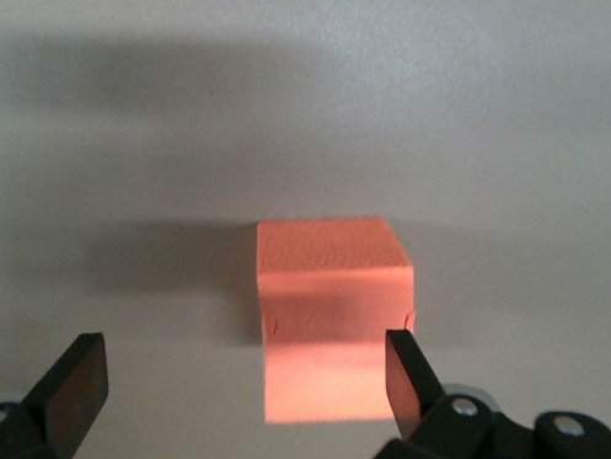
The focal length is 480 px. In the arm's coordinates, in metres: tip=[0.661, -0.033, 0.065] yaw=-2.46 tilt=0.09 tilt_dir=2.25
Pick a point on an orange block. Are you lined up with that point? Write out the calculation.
Orange block: at (332, 302)
Going straight down, the gripper lands at: (254, 262)
Error right in the image ≈ 0.031 m
Error up in the image ≈ 0.008 m, ignoring height (the point only appears below the landing spot because of the viewpoint)
Image right, in the arm's axes = (cos(yaw), sin(yaw)) = (cos(-2.46), sin(-2.46)) = (-0.777, -0.630)
Image up, in the arm's axes = (-sin(yaw), cos(yaw)) = (0.630, -0.777)
Move = error right × image right + error up × image up = 0.031 × (-0.777, -0.630) + 0.008 × (0.630, -0.777) = (-0.019, -0.026) m
Target = tip + move = (0.661, -0.033) + (-0.019, -0.026) = (0.642, -0.059) m
Length of the move = √((-0.019)² + (-0.026)²) = 0.032 m
Lined up (within 0.02 m)? 0.032 ≥ 0.02, so no
